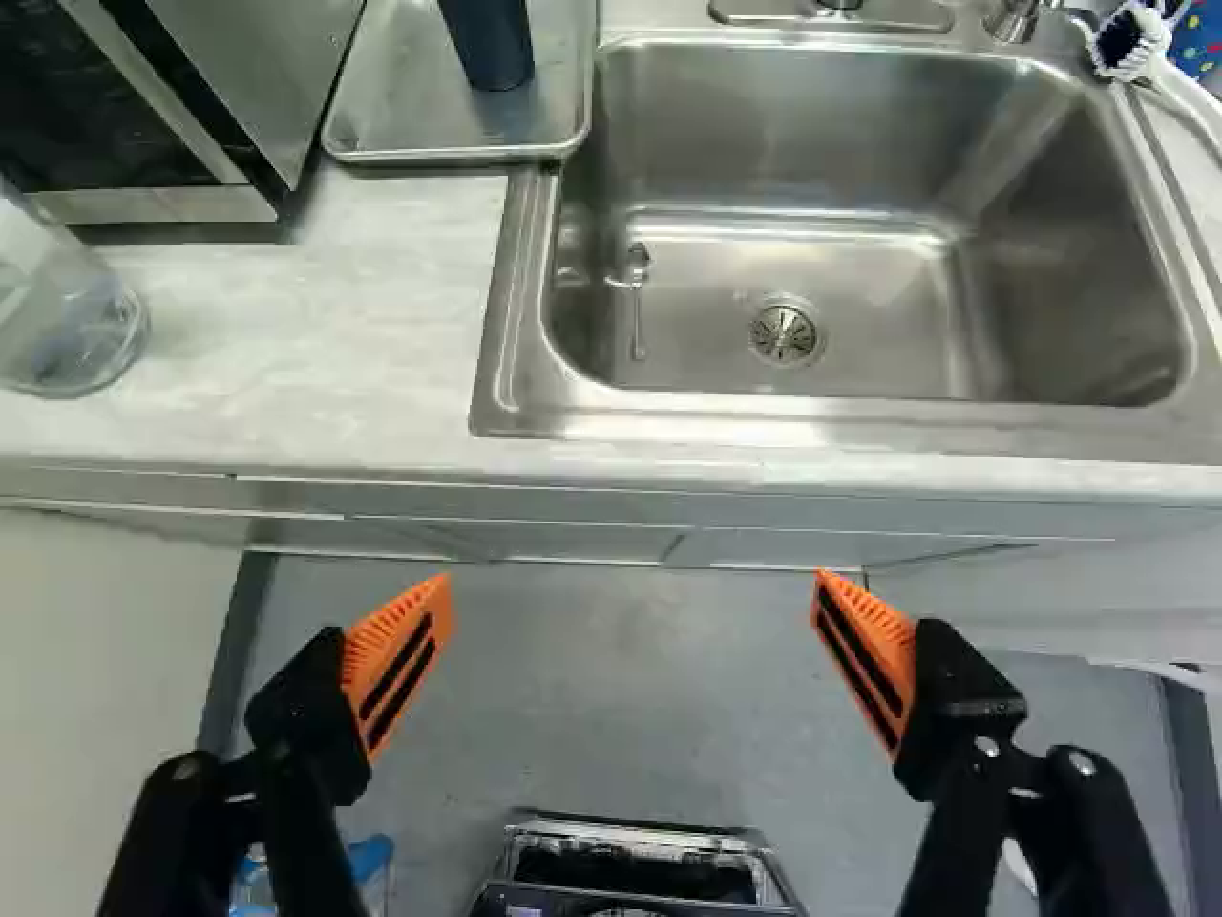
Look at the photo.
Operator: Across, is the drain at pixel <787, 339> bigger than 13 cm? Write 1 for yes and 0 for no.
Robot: 0
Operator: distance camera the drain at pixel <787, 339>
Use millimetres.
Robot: 605 mm
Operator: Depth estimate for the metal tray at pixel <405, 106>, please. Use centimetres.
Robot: 42.7 cm
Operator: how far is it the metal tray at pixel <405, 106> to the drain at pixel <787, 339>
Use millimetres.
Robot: 488 mm
